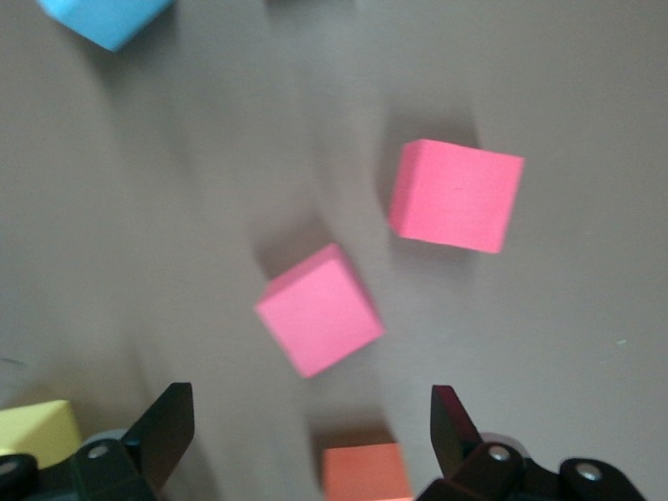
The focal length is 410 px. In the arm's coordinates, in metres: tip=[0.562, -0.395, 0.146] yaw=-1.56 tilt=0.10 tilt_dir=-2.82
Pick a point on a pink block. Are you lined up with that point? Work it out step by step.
Pink block: pixel (455, 190)
Spot straight below the gripper: (316, 326)
Gap right in the picture ≈ 0.085 m
Gap up in the picture ≈ 0.084 m
Picture right, in the arm's axes = (cos(yaw), sin(yaw)) = (cos(-1.56), sin(-1.56)) = (0.011, -1.000)
Picture up, in the arm's axes = (-sin(yaw), cos(yaw)) = (1.000, 0.011)
Move = gap right * picture right + gap up * picture up = 0.085 * (0.011, -1.000) + 0.084 * (1.000, 0.011) = (0.085, -0.084) m
New position = tip + move = (0.562, -0.395) + (0.085, -0.084) = (0.647, -0.479) m
Distance to move = sqrt(0.085^2 + (-0.084)^2) = 0.120 m
Lined up (within 0.02 m)? 0.120 >= 0.02, so no
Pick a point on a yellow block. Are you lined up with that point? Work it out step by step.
Yellow block: pixel (43, 430)
Spot straight below the gripper: (316, 326)
Gap right in the picture ≈ -0.209 m
Gap up in the picture ≈ -0.089 m
Picture right, in the arm's axes = (cos(yaw), sin(yaw)) = (cos(-1.56), sin(-1.56)) = (0.011, -1.000)
Picture up, in the arm's axes = (-sin(yaw), cos(yaw)) = (1.000, 0.011)
Move = gap right * picture right + gap up * picture up = -0.209 * (0.011, -1.000) + (-0.089) * (1.000, 0.011) = (-0.091, 0.208) m
New position = tip + move = (0.562, -0.395) + (-0.091, 0.208) = (0.471, -0.187) m
Distance to move = sqrt((-0.091)^2 + 0.208^2) = 0.227 m
Lined up (within 0.02 m)? 0.227 >= 0.02, so no
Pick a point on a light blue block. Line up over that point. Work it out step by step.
Light blue block: pixel (108, 21)
Spot straight below the gripper: (316, 326)
Gap right in the picture ≈ -0.124 m
Gap up in the picture ≈ 0.191 m
Picture right, in the arm's axes = (cos(yaw), sin(yaw)) = (cos(-1.56), sin(-1.56)) = (0.011, -1.000)
Picture up, in the arm's axes = (-sin(yaw), cos(yaw)) = (1.000, 0.011)
Move = gap right * picture right + gap up * picture up = -0.124 * (0.011, -1.000) + 0.191 * (1.000, 0.011) = (0.190, 0.126) m
New position = tip + move = (0.562, -0.395) + (0.190, 0.126) = (0.752, -0.269) m
Distance to move = sqrt(0.190^2 + 0.126^2) = 0.228 m
Already lined up (within 0.02 m)? 0.228 >= 0.02, so no
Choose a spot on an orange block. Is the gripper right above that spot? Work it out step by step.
Orange block: pixel (367, 472)
Spot straight below the gripper: (316, 326)
Gap right in the picture ≈ 0.036 m
Gap up in the picture ≈ -0.131 m
Picture right, in the arm's axes = (cos(yaw), sin(yaw)) = (cos(-1.56), sin(-1.56)) = (0.011, -1.000)
Picture up, in the arm's axes = (-sin(yaw), cos(yaw)) = (1.000, 0.011)
Move = gap right * picture right + gap up * picture up = 0.036 * (0.011, -1.000) + (-0.131) * (1.000, 0.011) = (-0.131, -0.037) m
New position = tip + move = (0.562, -0.395) + (-0.131, -0.037) = (0.431, -0.432) m
Distance to move = sqrt((-0.131)^2 + (-0.037)^2) = 0.136 m
Lined up (within 0.02 m)? 0.136 >= 0.02, so no
